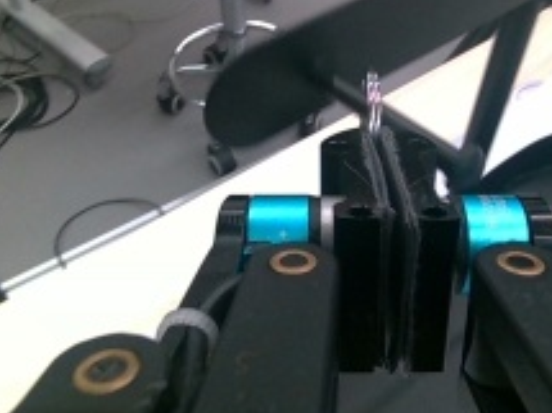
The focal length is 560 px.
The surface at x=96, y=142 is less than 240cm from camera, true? Yes.
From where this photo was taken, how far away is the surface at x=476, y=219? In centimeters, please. 8.6
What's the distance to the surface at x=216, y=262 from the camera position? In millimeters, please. 87
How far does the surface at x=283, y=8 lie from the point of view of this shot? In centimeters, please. 163.0
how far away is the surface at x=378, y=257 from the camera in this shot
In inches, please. 3.3
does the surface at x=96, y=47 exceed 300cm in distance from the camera No.
